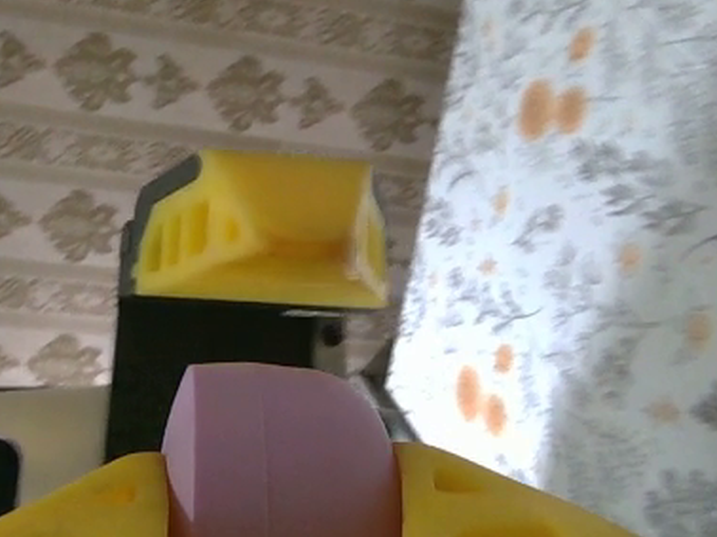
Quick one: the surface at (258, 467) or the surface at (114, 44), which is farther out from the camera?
The surface at (114, 44)
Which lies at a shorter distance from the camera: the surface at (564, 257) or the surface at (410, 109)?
The surface at (564, 257)
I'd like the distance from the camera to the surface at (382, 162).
71.5 cm
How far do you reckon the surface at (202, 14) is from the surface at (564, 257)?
37.9 cm
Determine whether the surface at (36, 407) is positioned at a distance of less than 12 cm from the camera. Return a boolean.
False
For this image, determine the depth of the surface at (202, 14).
62.7 cm
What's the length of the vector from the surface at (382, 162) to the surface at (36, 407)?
55.8 cm
